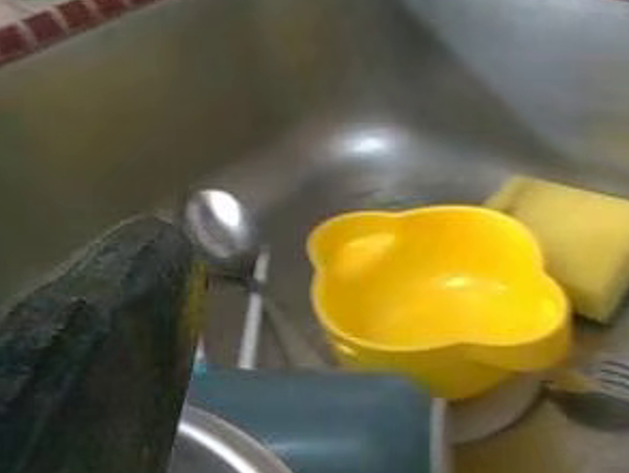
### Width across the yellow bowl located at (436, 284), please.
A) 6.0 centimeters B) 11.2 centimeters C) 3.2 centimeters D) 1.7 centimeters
B)

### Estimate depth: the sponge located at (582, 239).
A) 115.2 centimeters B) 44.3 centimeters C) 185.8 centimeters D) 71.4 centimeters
B)

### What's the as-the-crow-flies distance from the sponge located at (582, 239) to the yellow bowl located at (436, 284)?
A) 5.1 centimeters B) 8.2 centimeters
B)

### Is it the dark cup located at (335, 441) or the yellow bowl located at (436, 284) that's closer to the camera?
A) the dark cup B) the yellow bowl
A)

